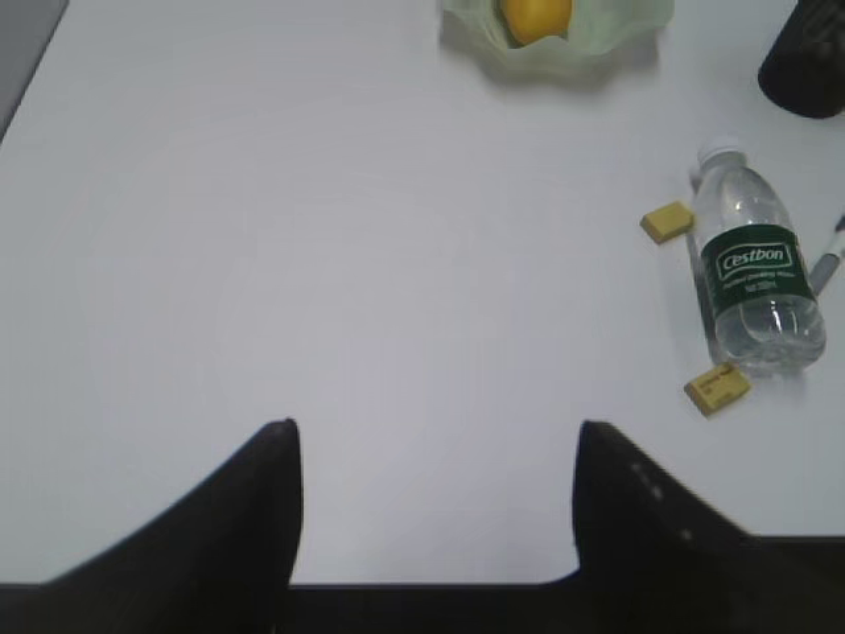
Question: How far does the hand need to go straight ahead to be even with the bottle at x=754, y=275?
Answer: 27.2 centimetres ahead.

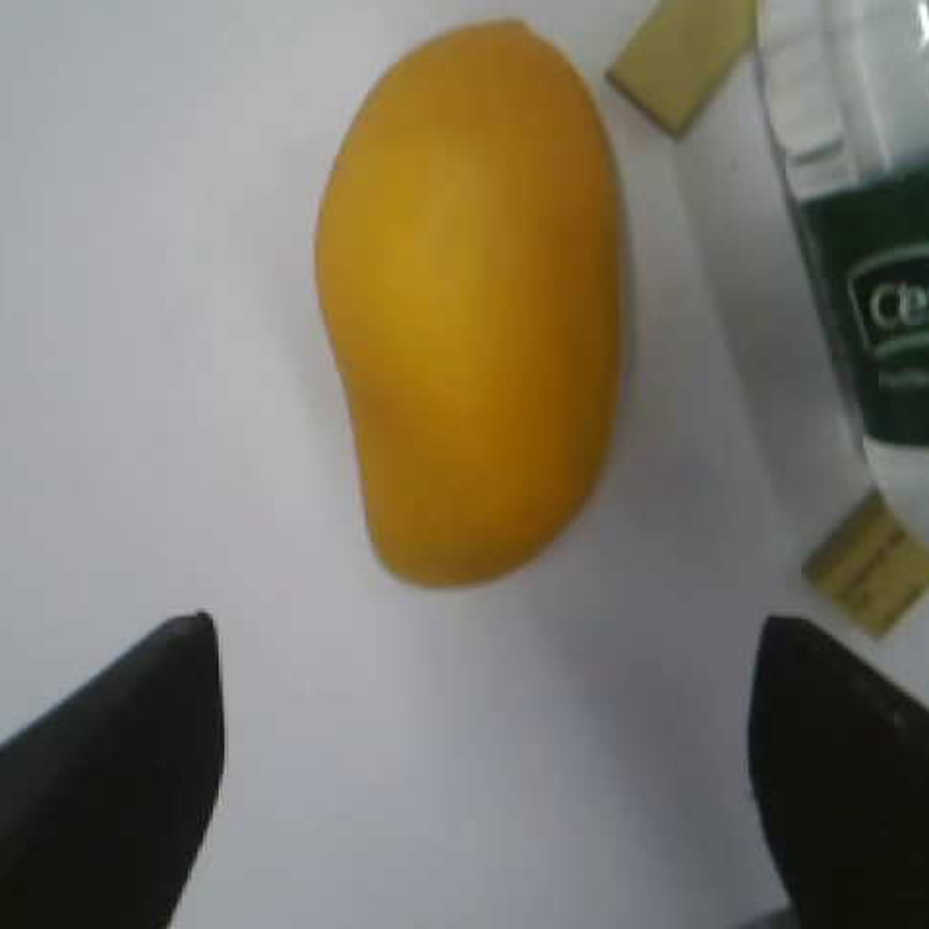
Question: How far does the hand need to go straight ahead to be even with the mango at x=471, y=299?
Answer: 7.3 centimetres ahead.

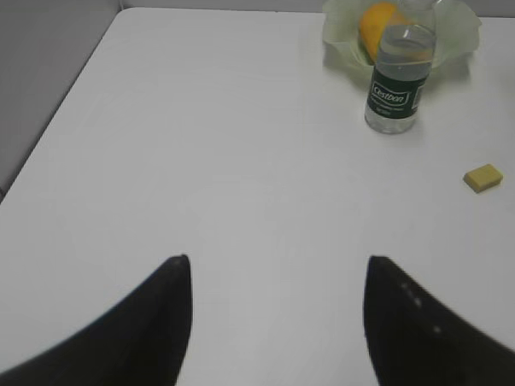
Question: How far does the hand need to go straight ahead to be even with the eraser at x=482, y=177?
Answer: 30.4 centimetres ahead.

